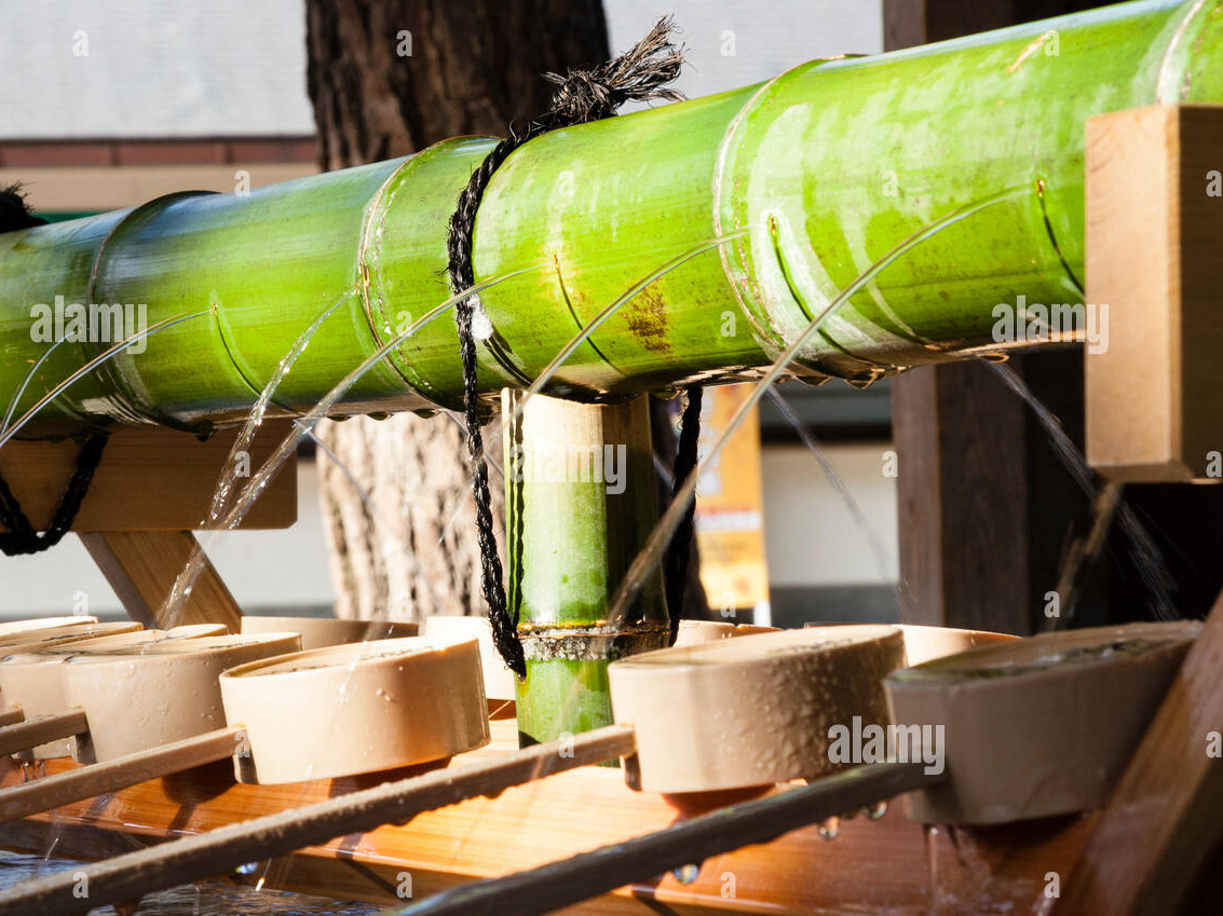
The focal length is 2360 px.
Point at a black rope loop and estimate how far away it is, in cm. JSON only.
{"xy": [564, 108], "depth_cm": 86.9}
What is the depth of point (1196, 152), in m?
0.62
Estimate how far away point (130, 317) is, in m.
1.01
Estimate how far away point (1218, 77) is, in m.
0.66
